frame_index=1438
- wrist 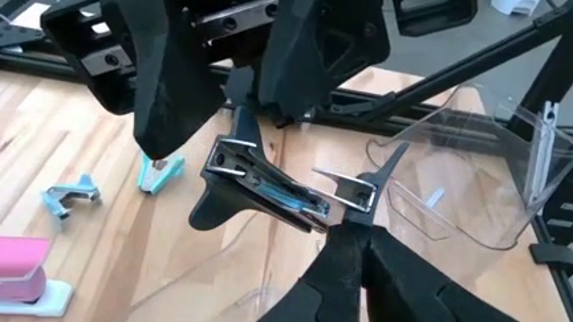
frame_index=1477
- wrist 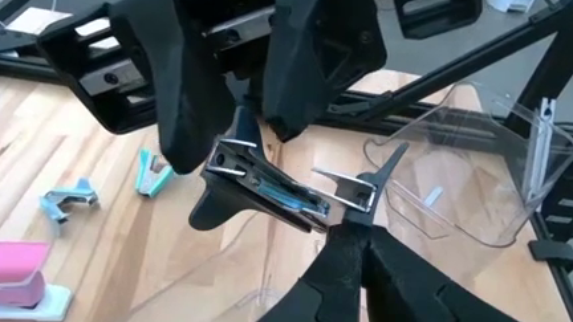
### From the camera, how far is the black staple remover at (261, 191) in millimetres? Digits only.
128

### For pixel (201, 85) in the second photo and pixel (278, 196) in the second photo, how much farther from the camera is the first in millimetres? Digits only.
30

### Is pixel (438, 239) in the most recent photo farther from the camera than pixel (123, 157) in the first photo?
Nope.

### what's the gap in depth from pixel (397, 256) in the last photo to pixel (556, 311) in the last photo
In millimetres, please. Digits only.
352

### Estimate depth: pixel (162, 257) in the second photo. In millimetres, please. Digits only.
429

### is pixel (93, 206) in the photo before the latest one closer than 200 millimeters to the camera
Nope.

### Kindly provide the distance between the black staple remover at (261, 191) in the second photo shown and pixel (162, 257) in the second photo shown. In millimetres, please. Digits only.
333

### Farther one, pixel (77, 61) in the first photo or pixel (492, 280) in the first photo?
pixel (492, 280) in the first photo

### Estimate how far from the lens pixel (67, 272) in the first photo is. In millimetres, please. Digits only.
404

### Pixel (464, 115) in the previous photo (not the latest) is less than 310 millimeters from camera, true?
Nope.

